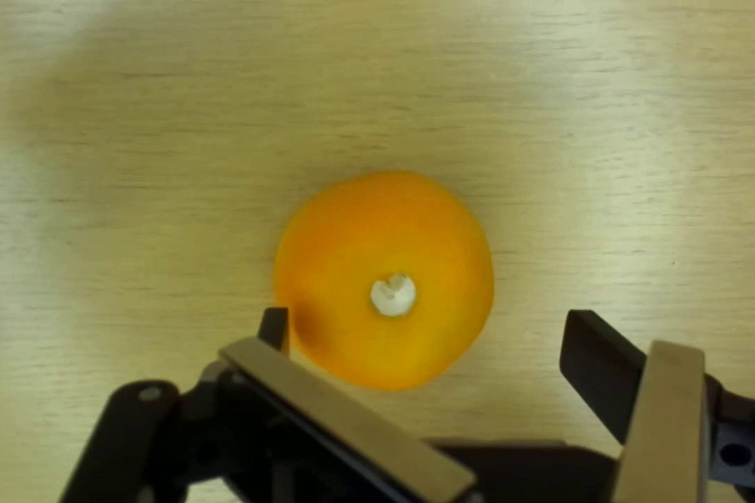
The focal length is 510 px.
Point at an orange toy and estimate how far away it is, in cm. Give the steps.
Location: (386, 267)
Opposite edges: (349, 180), (421, 382)
Size in pixels = √((421 - 349)² + (382 - 180)²) = 214 px
Actual size ≈ 7.2 cm
Distance from the camera = focal length · actual size / size in pixels = 510 · 7.2 / 214 = 17.2 cm
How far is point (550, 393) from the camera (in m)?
0.224
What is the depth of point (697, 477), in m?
0.077
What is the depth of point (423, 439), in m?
0.232
